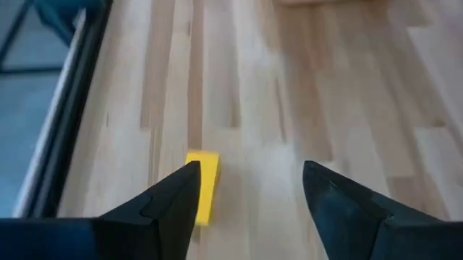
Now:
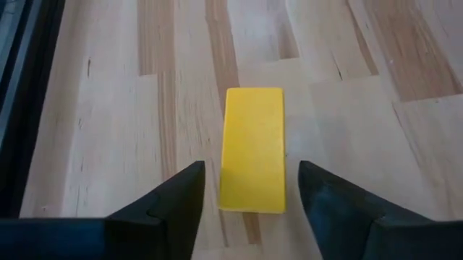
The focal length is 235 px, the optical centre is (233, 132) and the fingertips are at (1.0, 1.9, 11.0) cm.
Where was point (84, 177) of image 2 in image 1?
[99, 200]
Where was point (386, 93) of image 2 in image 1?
[289, 157]
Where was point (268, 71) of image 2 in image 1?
[221, 136]
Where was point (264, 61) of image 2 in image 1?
[220, 127]
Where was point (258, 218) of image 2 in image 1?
[200, 229]
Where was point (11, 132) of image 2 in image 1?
[59, 162]
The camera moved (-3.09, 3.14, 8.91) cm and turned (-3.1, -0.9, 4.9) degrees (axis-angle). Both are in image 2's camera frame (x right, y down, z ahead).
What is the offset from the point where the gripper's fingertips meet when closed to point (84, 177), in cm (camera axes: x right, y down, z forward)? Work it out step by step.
In image 1: (99, 200)
Lens distortion: small
Without the rotation = (99, 200) rotated by (3.1, 0.9, -4.9) degrees = (111, 197)
Disparity in x = 111 - 84 = 27 px
Pixels from centre = 111 - 233 = -122 px
Depth = (focal length · move right - pixels from centre · move ahead) / disparity = (235 · (-3.09) - (-122) · 8.91) / 27 = (-726.15 - (-1087.02)) / 27 = 360.87 / 27 = 13.4 cm
Right of the camera = (x - centre x) · depth / focal length = (84 - 233) · 13.4 / 235 = -8.5 cm
Down from the camera = (y - centre y) · depth / focal length = (177 - 132) · 13.4 / 235 = 2.6 cm
From the fingertips = (right, down, depth) - fingertips = (-8.5, 2.6, 13.4) - (1.0, 1.9, 11.0) = (-9.5, 0.7, 2.4) cm
Between the fingers? no
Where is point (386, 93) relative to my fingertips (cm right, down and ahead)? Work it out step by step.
In image 1: (289, 157)
Lens distortion: small
Without the rotation = (289, 157) rotated by (3.1, 0.9, -4.9) degrees = (294, 139)
Disparity in x = 294 - 386 = -92 px
Pixels from centre = 294 - 233 = 61 px
Depth = (focal length · move right - pixels from centre · move ahead) / disparity = (235 · (-3.09) - 61 · 8.91) / (-92) = (-726.15 - 543.51) / (-92) = -1269.66 / (-92) = 13.8 cm
Right of the camera = (x - centre x) · depth / focal length = (386 - 233) · 13.8 / 235 = 9.0 cm
Down from the camera = (y - centre y) · depth / focal length = (93 - 132) · 13.8 / 235 = -2.3 cm
From the fingertips = (right, down, depth) - fingertips = (9.0, -2.3, 13.8) - (1.0, 1.9, 11.0) = (8.0, -4.2, 2.8) cm
Between the fingers? no
